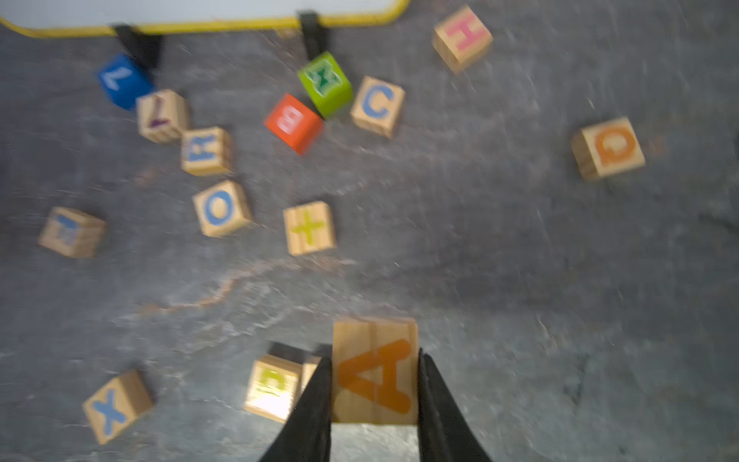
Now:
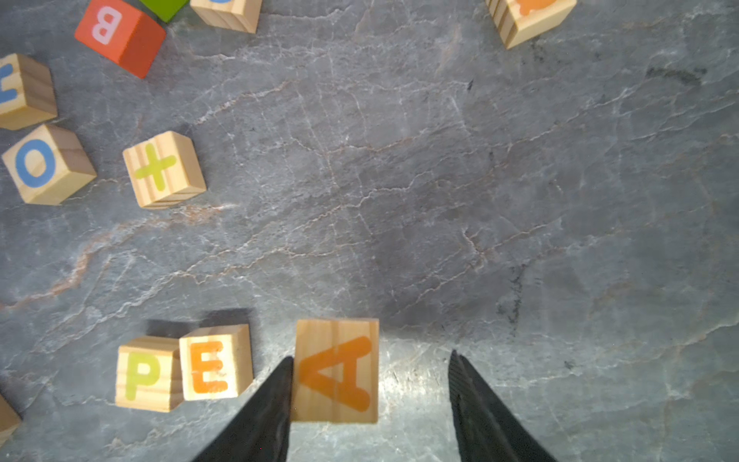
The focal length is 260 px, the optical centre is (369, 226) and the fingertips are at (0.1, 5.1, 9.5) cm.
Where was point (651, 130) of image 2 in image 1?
[700, 263]
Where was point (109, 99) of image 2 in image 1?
[271, 165]
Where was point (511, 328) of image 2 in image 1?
[574, 407]
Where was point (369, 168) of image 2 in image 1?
[466, 252]
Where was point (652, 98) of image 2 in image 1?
[702, 238]
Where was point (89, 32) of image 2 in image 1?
[275, 122]
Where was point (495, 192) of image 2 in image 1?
[568, 290]
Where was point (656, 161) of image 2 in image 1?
[704, 288]
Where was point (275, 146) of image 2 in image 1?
[393, 222]
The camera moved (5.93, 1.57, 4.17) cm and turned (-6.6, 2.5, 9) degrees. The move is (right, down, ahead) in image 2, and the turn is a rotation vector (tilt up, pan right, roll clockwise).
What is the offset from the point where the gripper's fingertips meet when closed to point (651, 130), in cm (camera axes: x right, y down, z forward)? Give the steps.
Same point in image 1: (700, 263)
Lens distortion: small, but non-square pixels can throw off triangulation
Depth by eye ≈ 13.2 cm
Right of the camera ≈ 14.4 cm
Down from the camera ≈ -4.5 cm
Offset = (right, down, depth) - fingertips = (14.4, -4.5, 13.2) - (0.1, 5.1, 9.5) = (14.3, -9.6, 3.7) cm
Between the fingers? no
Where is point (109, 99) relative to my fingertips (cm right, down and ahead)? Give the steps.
Same point in image 1: (271, 165)
Lens distortion: small
Without the rotation = (271, 165) rotated by (6.6, -2.5, -9) degrees = (243, 149)
Disparity in x = 243 - 109 = 134 px
Pixels from centre = 243 - 369 = -126 px
Depth = (focal length * move right - pixels from centre * move ahead) / disparity = (260 * 5.93 - (-126) * 4.17) / 134 = (1541.8 - (-525.42)) / 134 = 2067.22 / 134 = 15.4 cm
Right of the camera ≈ -15.5 cm
Down from the camera ≈ -7.0 cm
Offset = (right, down, depth) - fingertips = (-15.5, -7.0, 15.4) - (0.1, 5.1, 9.5) = (-15.6, -12.1, 5.9) cm
Between the fingers? no
